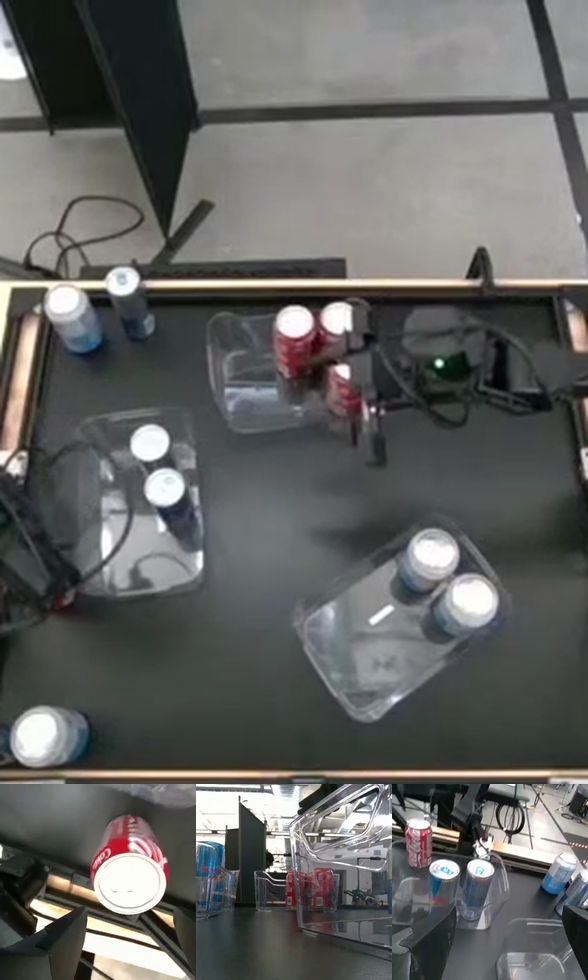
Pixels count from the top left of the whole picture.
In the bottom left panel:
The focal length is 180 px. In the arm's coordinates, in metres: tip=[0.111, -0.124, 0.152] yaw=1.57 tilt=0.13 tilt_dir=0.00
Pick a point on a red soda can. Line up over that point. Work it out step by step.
Red soda can: at (128, 882)
Going straight down, the gripper lands at: (126, 883)
Offset right in the image ≈ 0.002 m
Offset up in the image ≈ 0.002 m
Image right, in the arm's axes = (cos(yaw), sin(yaw)) = (cos(1.57), sin(1.57)) = (0.001, 1.000)
Image up, in the arm's axes = (-sin(yaw), cos(yaw)) = (-1.000, 0.001)
Move = offset right · image right + offset up · image up = 0.002 · (0.001, 1.000) + 0.002 · (-1.000, 0.001) = (-0.002, 0.002) m
Target = tip + move = (0.111, -0.124) + (-0.002, 0.002) = (0.109, -0.122) m
Distance to move = √((-0.002)² + 0.002²) = 0.003 m
Lined up to begin with (within 0.02 m)? 0.003 < 0.02, so yes
